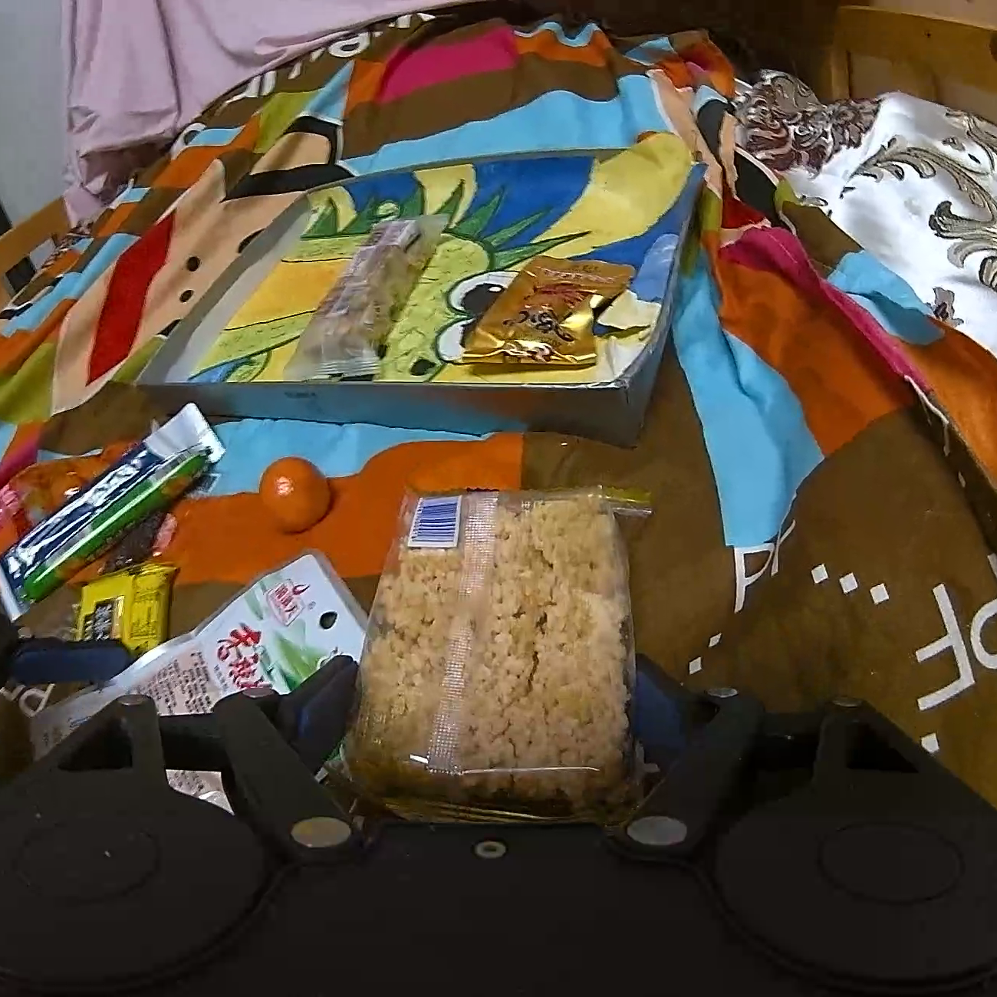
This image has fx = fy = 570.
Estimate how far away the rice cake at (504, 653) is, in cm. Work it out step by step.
True span ≈ 6.2 cm
Endpoints: (365, 650), (634, 657)
Span in pixels = √((634 - 365)² + (657 - 650)²) = 269 px
Distance from the camera = focal length × true span / span in pixels = 570 × 6.2 / 269 = 13.1 cm
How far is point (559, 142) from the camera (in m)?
0.382
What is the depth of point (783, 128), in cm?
33.5
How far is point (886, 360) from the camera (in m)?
0.133
